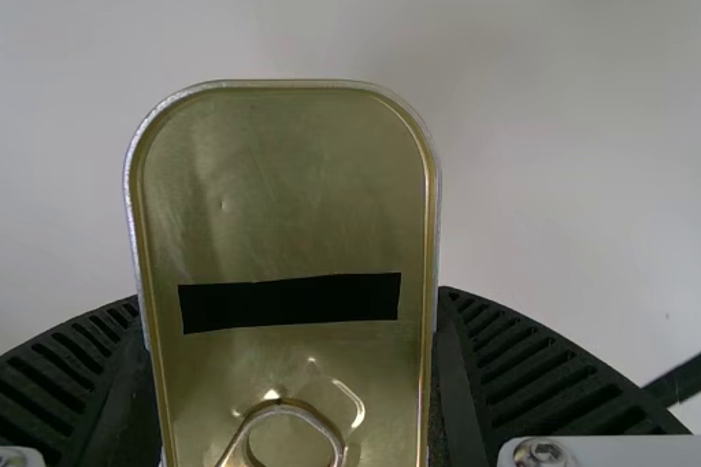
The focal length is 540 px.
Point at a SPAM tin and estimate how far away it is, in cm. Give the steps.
Pixel: (289, 214)
Edges: (143, 320), (436, 320)
Apparent size = 436 - 143 = 293 px
True size ≈ 5.5 cm
Depth = focal length * true size / apparent size = 540 * 5.5 / 293 = 10.1 cm
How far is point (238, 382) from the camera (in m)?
0.104
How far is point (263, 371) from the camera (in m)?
0.104
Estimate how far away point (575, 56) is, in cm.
24.5
